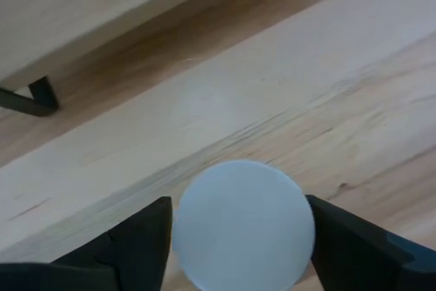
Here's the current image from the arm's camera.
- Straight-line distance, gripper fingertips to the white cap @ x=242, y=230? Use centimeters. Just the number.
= 1.4
